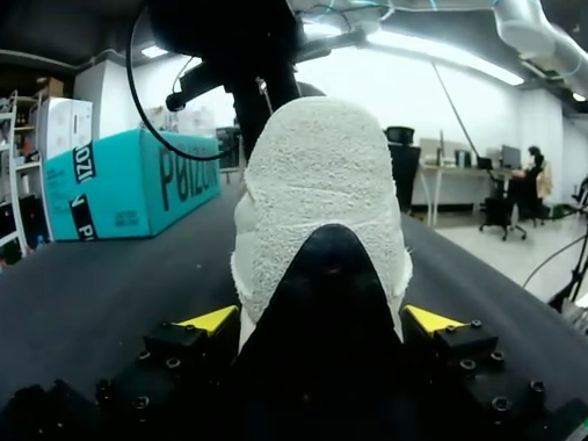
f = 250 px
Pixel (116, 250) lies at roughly 0.27 m from the camera.
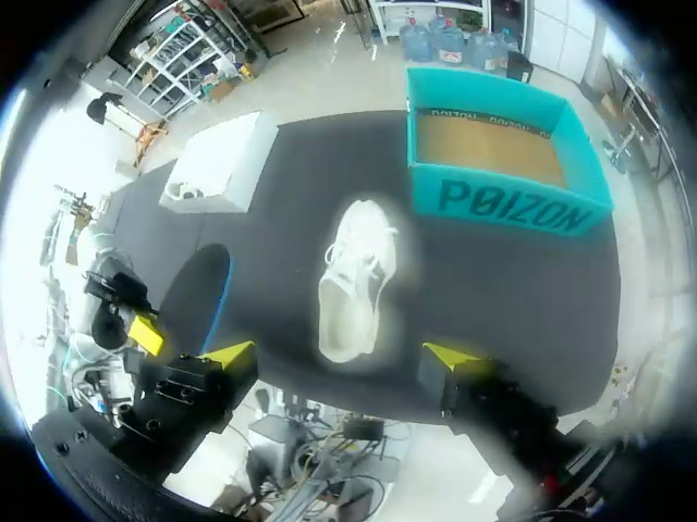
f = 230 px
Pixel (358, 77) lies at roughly 1.65 m from the camera.
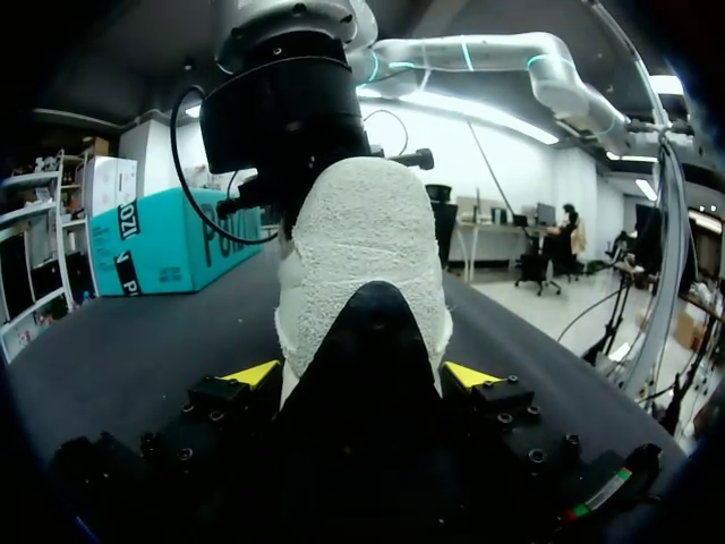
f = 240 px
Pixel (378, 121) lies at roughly 2.78 m from the camera.
